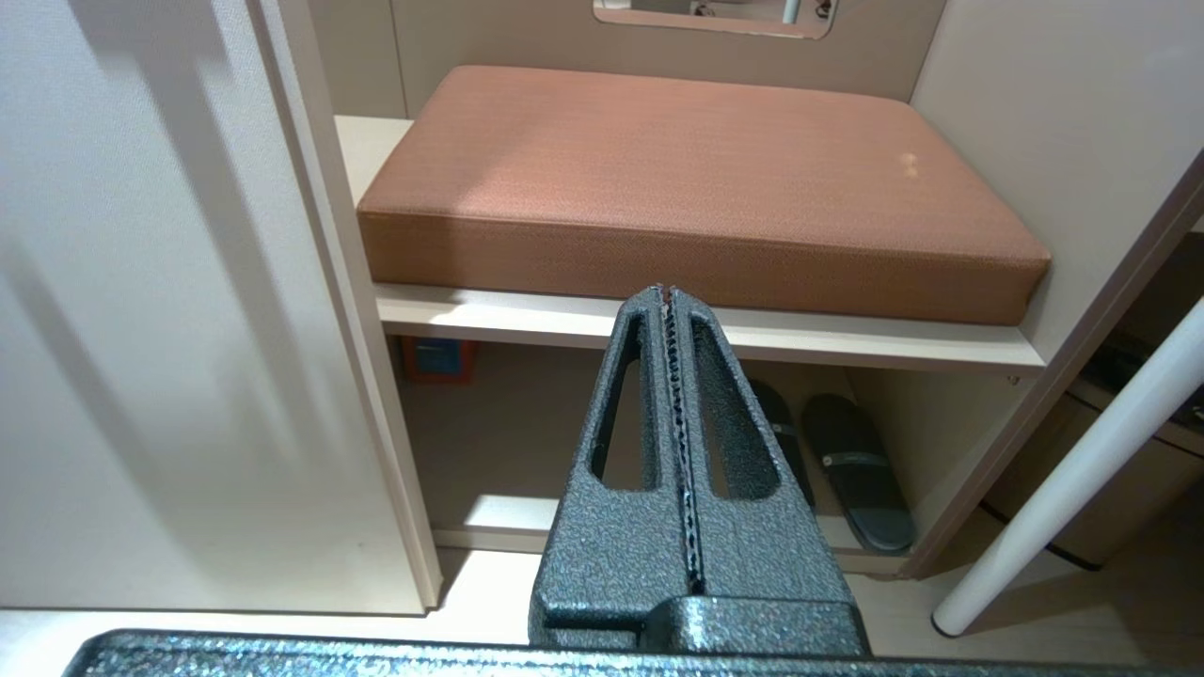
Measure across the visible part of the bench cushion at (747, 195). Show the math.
Real size ≈ 67.0 cm
Endpoints: (380, 169), (1013, 214)
Size in pixels = sqrt((1013 - 380)^2 + (214 - 169)^2) = 635 px
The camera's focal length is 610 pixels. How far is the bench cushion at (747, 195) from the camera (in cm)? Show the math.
Distance from the camera = focal length * real size / size in pixels = 610 * 67.0 / 635 = 64.4 cm
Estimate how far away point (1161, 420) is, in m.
0.532
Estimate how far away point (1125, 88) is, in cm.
52.3
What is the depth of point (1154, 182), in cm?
49.1
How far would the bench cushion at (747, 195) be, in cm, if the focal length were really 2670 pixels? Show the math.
Distance from the camera = focal length * real size / size in pixels = 2670 * 67.0 / 635 = 281.7 cm
